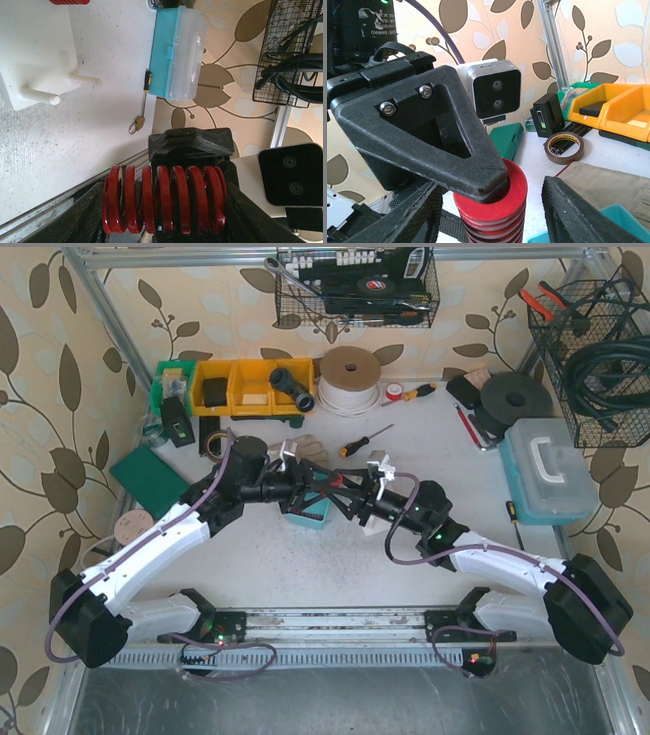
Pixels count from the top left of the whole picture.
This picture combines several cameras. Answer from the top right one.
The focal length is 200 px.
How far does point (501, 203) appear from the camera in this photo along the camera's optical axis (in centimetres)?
7.3

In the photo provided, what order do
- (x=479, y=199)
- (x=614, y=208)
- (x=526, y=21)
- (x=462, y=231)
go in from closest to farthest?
1. (x=479, y=199)
2. (x=462, y=231)
3. (x=614, y=208)
4. (x=526, y=21)

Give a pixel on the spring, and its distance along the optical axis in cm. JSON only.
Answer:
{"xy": [494, 212], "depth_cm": 7.0}

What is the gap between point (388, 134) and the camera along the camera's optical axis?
8.4cm

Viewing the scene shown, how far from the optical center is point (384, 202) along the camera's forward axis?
63.7cm

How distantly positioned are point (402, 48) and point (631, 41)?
620 millimetres

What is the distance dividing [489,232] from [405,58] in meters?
0.105

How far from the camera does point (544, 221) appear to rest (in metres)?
0.373

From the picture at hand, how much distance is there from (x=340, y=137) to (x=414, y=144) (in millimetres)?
657

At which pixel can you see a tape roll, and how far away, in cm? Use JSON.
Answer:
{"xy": [564, 148], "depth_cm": 53.6}

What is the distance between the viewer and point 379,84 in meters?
0.103

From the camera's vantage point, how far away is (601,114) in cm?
52.7

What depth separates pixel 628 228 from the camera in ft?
0.865

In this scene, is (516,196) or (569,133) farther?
(569,133)

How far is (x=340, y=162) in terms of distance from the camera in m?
0.607

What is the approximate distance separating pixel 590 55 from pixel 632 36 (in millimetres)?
145

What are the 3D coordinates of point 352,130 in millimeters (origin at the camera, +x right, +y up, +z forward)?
(-62, -5, 89)

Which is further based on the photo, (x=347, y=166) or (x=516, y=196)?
(x=347, y=166)

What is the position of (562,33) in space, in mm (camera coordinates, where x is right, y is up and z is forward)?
(281, 322, 725)
